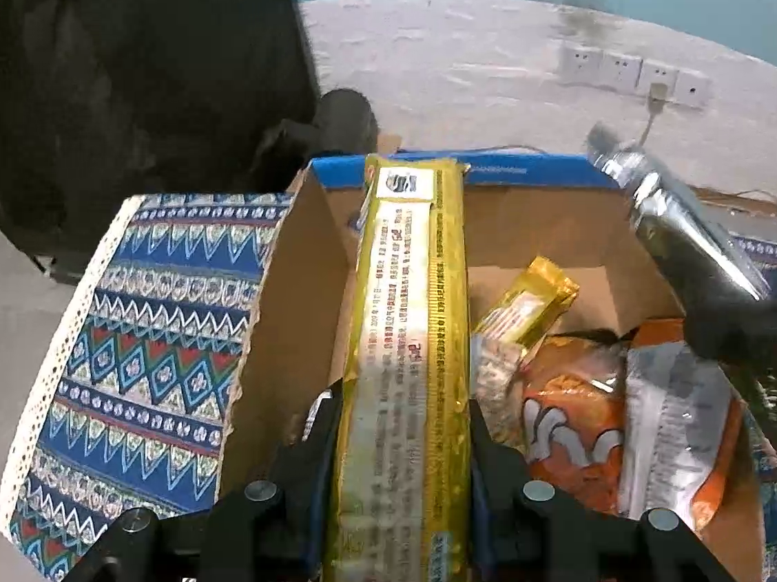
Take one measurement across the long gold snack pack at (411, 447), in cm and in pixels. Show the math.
Real span ~ 3.1 cm
Opposite edges: (330, 441), (470, 453)
Span in the image = sqrt((470 - 330)**2 + (453 - 441)**2) = 141 px
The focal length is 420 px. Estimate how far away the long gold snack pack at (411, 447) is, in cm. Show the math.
Depth = focal length * real span / span in the image = 420 * 3.1 / 141 = 9.2 cm
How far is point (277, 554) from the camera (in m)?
0.064
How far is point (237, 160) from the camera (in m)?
0.616
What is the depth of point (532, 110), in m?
0.792
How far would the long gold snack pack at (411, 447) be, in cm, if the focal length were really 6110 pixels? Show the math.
Depth = focal length * real span / span in the image = 6110 * 3.1 / 141 = 134.3 cm
